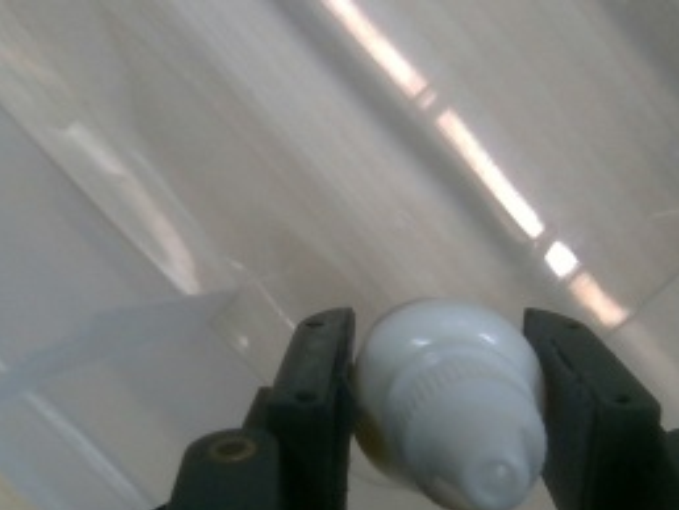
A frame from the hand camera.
Query: How wide should I open the fingers to get around the small white plastic nozzle-topped bottle? Use a full sentence.
Result: The small white plastic nozzle-topped bottle is approximately 2.7 cm in width.
